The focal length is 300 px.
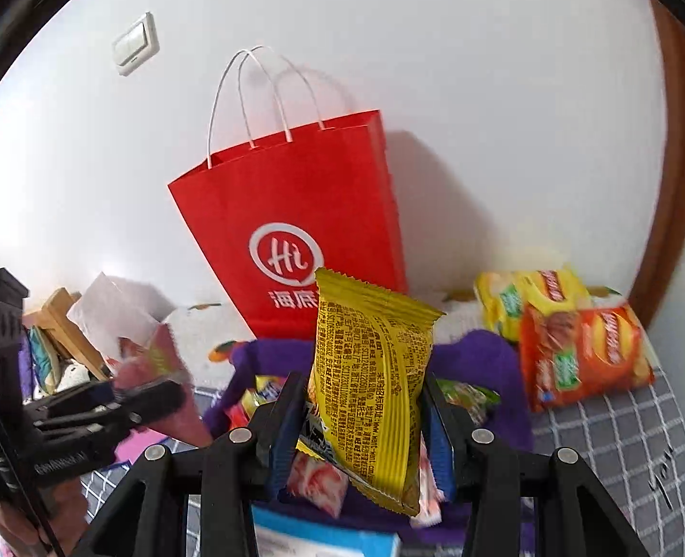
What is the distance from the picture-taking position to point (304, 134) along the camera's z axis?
1.081 ft

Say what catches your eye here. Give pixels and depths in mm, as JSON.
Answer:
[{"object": "yellow snack packet", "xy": [375, 386], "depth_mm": 82}]

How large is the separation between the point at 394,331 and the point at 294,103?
1.121 ft

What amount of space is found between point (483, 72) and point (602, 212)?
0.278m

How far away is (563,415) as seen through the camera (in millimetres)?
227

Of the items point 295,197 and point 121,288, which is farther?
point 121,288

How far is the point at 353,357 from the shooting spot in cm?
8.2

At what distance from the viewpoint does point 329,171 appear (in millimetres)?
247

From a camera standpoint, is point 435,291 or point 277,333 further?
point 435,291

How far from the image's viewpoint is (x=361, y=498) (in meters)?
0.223

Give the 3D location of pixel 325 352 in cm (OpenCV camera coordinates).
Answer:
(-0.5, 2.2, 8.6)

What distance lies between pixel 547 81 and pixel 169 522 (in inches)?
18.21

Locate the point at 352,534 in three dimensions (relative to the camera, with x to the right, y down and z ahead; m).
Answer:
(0.004, 0.192, 0.161)

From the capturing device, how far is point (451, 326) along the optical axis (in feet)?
1.256

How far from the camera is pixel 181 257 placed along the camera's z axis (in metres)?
0.504

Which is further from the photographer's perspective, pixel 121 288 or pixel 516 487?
pixel 121 288

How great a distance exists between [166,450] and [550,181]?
1.504 ft

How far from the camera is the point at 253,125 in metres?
0.342
